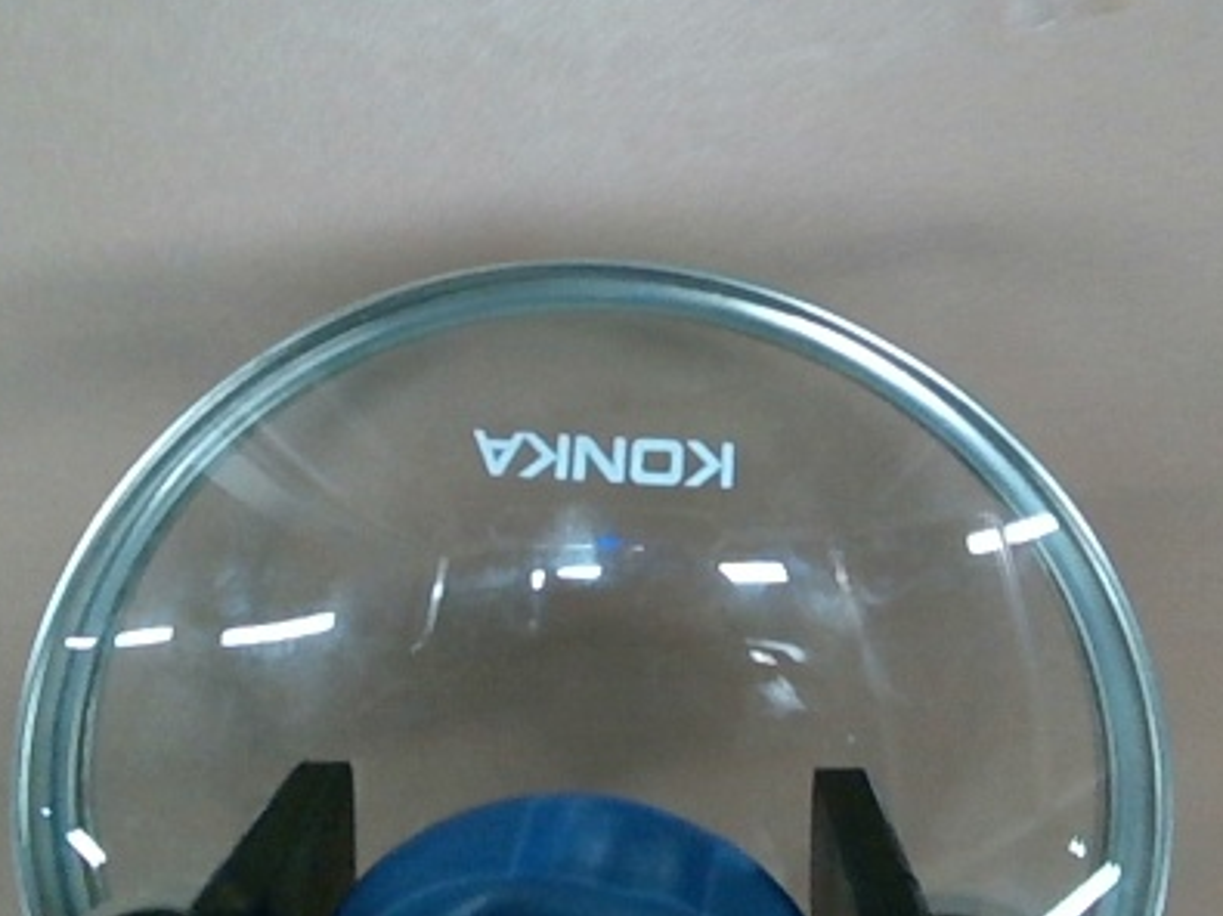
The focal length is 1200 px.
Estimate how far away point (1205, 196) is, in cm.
24.7
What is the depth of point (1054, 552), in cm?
19.1
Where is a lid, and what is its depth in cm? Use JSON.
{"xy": [623, 530], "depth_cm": 22.3}
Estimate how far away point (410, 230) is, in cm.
23.4
